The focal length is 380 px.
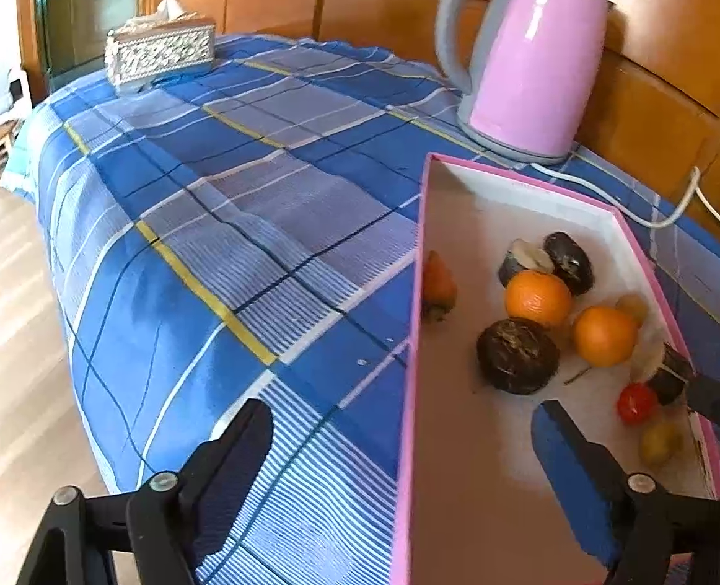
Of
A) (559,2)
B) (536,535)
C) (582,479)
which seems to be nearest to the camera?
(582,479)

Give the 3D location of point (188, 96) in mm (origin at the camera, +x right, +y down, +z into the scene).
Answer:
(-238, -261, 427)

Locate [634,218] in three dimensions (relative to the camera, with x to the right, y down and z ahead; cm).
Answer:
(30.5, -8.6, 34.0)

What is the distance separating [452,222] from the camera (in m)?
0.276

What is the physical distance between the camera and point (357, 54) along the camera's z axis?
60.8 centimetres

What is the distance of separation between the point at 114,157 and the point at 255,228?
20.9 centimetres

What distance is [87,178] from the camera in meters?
0.283

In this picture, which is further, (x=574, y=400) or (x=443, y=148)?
(x=443, y=148)

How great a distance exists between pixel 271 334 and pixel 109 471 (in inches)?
7.00

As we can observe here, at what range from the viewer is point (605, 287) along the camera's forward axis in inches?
9.87

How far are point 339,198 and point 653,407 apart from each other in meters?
0.259

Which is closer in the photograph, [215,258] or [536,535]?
[536,535]

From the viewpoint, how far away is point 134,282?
0.218 meters

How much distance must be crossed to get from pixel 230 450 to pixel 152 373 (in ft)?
0.479

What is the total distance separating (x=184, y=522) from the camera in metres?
0.062

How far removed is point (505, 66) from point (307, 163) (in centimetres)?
22.6

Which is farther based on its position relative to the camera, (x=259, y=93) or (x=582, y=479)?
(x=259, y=93)

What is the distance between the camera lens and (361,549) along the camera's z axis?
0.140 meters

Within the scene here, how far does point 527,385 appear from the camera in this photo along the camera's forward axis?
170 mm

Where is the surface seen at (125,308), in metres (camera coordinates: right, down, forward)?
(-0.154, 0.010, 0.215)

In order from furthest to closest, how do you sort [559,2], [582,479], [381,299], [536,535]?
[559,2], [381,299], [536,535], [582,479]

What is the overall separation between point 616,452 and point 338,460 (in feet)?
0.495

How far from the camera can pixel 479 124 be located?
37.4cm
